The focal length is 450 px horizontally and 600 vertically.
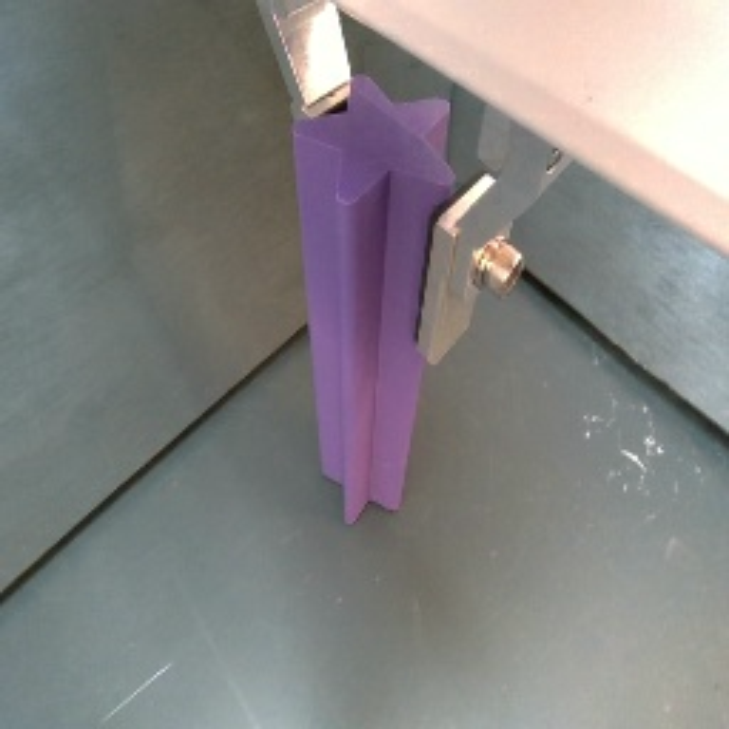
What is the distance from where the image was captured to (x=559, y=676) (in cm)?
19.7

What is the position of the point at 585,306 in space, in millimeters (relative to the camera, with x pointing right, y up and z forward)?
(144, 29, 279)

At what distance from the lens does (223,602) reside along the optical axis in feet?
0.686

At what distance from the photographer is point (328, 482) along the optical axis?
0.779ft

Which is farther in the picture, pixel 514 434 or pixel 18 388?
pixel 514 434

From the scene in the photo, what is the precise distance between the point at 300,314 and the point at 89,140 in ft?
0.412

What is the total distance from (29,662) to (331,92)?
0.220 metres

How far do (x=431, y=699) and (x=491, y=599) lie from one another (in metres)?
0.045

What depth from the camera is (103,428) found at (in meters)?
0.219

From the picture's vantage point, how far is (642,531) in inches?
8.96

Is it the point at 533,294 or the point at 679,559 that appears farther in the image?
the point at 533,294

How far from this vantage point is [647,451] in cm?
24.8

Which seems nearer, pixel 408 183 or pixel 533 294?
pixel 408 183

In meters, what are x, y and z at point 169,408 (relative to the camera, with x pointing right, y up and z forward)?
(-0.099, -0.016, 0.235)

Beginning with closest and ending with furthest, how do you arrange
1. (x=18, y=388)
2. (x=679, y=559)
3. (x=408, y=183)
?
(x=408, y=183) < (x=18, y=388) < (x=679, y=559)

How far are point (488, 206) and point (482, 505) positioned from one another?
145 millimetres

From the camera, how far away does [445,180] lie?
12.9 cm

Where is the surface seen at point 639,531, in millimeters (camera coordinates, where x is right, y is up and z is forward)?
(146, -63, 228)

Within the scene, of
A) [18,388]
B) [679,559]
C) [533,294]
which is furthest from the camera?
[533,294]

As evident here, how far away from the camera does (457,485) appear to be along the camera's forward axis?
23.8 cm

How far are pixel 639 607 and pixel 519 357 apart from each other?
0.385 ft

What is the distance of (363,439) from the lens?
0.667ft

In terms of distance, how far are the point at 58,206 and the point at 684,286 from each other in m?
0.331
